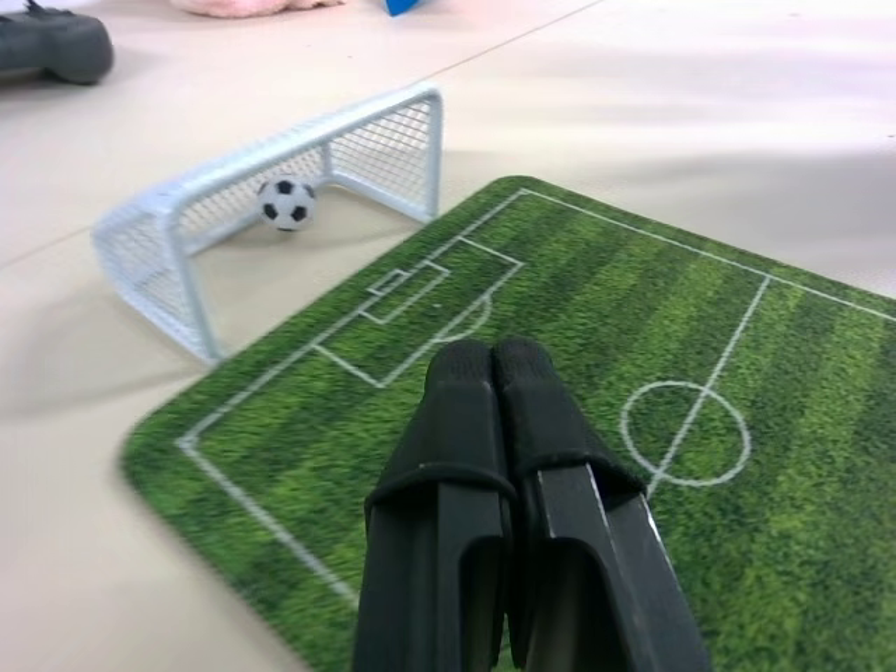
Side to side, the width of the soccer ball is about 22 millimeters.
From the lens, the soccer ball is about 221 millimeters away.
